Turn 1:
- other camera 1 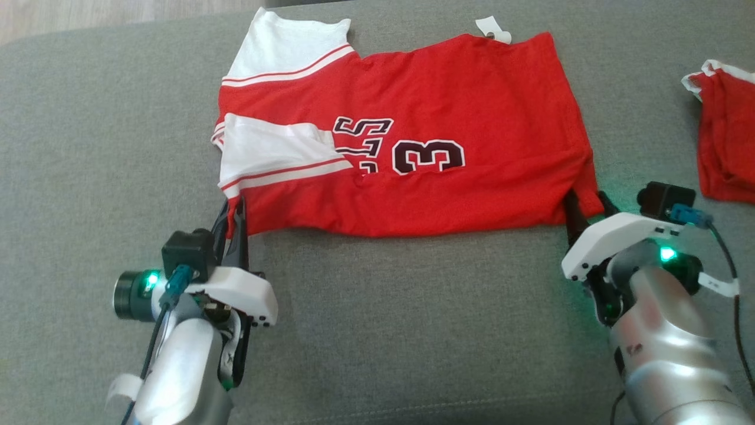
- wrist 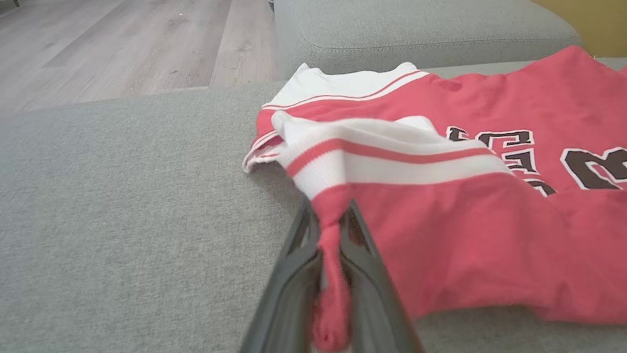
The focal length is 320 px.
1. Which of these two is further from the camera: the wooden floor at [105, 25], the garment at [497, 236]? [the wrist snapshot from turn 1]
the wooden floor
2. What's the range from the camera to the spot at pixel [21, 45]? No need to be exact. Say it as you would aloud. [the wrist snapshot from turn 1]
sixty-one inches
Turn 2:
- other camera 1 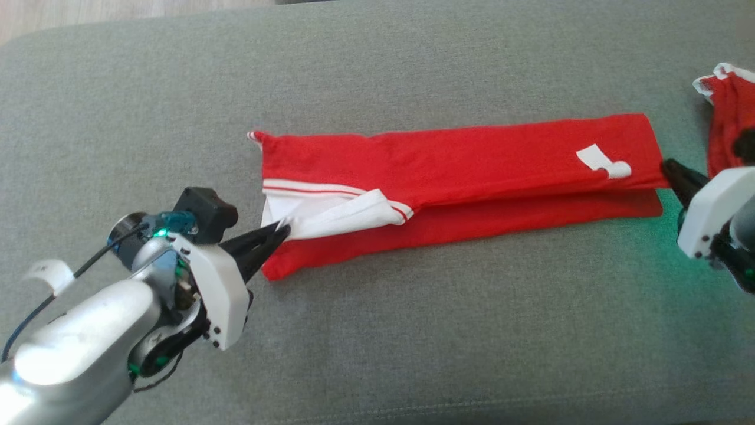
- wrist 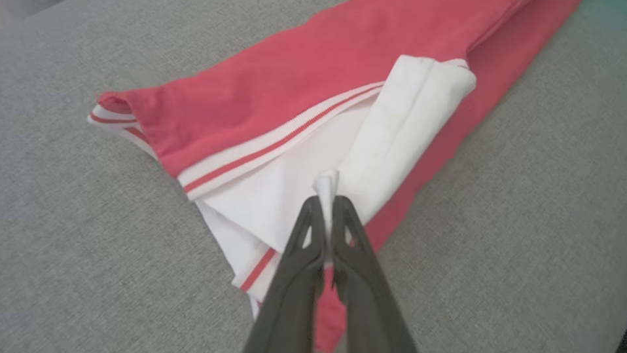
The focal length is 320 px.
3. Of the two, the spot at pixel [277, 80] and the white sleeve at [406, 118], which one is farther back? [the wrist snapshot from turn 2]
the spot at pixel [277, 80]
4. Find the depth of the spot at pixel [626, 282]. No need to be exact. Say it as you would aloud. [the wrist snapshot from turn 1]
five inches
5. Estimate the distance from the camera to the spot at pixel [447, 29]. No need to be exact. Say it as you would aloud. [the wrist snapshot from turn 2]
nine inches
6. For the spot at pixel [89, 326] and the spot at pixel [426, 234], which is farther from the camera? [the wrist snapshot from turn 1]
the spot at pixel [89, 326]
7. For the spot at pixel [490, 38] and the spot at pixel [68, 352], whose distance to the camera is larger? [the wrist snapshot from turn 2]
the spot at pixel [490, 38]
